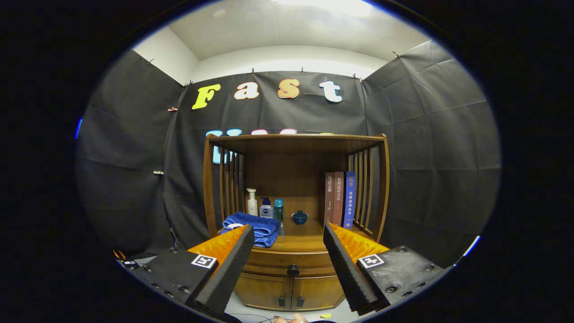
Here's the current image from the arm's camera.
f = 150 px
[request] In this photo, does the small dark-teal lidded pot at (299, 218) lie less than 1000mm from the point the shot was taken from?
[reply] yes
[request] Is the small blue-capped bottle at (267, 209) farther from the camera than the closed curved-front wooden drawer at (273, 262), or is it the other way around?
[reply] small blue-capped bottle
[request] what is distance between the closed curved-front wooden drawer at (273, 262) and the small dark-teal lidded pot at (299, 218)
In millimetres, please. Leave out the unit.
[reply] 262
[request] Am I right that the spot at (291, 269) is closer to the camera than the spot at (351, 132), or not?
[reply] yes
[request] How far is the spot at (315, 100) from where the picture was taken? In millimetres, please. Leave out the unit.
[reply] 1228
[request] please estimate depth for the spot at (403, 198)
In millimetres, please. Leave out the unit.
[reply] 723
